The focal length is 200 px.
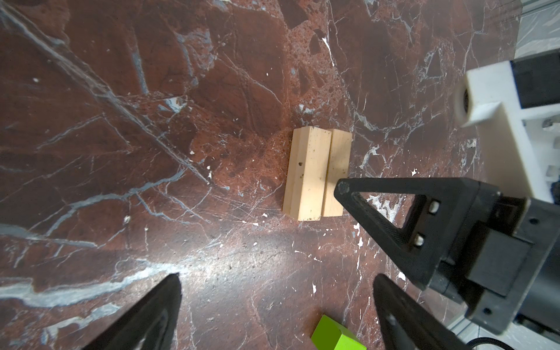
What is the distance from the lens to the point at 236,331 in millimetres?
180

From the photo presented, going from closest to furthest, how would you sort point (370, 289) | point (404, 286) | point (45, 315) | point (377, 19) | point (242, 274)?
point (45, 315)
point (242, 274)
point (377, 19)
point (370, 289)
point (404, 286)

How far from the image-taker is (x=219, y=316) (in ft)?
0.559

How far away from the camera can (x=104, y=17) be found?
0.380 feet

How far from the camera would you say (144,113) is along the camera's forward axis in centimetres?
13.0

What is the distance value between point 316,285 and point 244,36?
0.242 m

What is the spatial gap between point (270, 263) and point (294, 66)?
175mm

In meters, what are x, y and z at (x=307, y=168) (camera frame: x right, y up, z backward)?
(0.024, 0.005, -0.165)

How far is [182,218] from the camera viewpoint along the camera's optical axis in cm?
14.8

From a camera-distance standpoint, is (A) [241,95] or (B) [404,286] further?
(B) [404,286]

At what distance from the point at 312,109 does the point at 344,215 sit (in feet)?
0.402

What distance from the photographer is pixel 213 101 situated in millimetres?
151

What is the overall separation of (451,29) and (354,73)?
0.809 ft

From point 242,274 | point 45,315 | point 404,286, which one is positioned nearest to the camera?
point 45,315

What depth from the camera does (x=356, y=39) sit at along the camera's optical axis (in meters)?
0.217

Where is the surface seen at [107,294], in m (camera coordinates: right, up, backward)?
(-0.113, -0.074, -0.130)

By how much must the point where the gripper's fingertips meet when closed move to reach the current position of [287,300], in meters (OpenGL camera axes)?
(0.010, -0.073, -0.113)

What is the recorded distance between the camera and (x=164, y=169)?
13.9 cm

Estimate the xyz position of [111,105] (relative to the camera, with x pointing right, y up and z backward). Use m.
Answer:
(-0.103, 0.040, -0.121)

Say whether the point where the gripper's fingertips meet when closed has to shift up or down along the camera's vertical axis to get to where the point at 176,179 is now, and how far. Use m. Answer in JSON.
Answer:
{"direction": "up", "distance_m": 0.047}

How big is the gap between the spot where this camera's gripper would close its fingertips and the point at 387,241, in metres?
0.086

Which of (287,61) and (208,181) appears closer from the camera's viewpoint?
(208,181)

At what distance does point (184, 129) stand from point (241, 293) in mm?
140

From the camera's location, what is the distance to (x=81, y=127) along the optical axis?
0.379 feet

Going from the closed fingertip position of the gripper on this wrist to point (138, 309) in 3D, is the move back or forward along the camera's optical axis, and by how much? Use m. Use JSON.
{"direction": "back", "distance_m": 0.023}

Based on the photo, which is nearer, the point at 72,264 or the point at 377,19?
the point at 72,264

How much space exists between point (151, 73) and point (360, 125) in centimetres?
21.0
